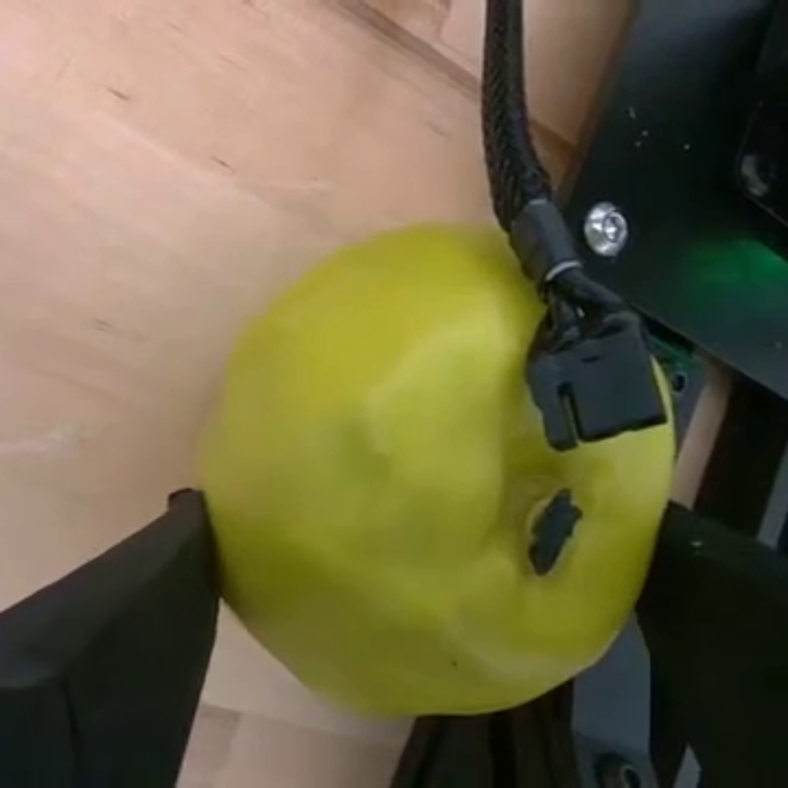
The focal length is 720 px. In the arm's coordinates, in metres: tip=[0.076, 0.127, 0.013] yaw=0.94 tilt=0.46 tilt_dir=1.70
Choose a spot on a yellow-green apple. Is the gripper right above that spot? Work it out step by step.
Yellow-green apple: at (423, 473)
Going straight down, the gripper lands at: (434, 519)
Error right in the image ≈ -0.014 m
Error up in the image ≈ 0.013 m
Image right, in the arm's axes = (cos(yaw), sin(yaw)) = (cos(0.94), sin(0.94)) = (0.590, 0.808)
Image up, in the arm's axes = (-sin(yaw), cos(yaw)) = (-0.808, 0.590)
Move = error right × image right + error up × image up = -0.014 × (0.590, 0.808) + 0.013 × (-0.808, 0.590) = (-0.019, -0.004) m
New position = tip + move = (0.076, 0.127) + (-0.019, -0.004) = (0.057, 0.123) m
Distance to move = √((-0.019)² + (-0.004)²) = 0.019 m
Lined up (within 0.02 m)? 0.019 < 0.02, so yes
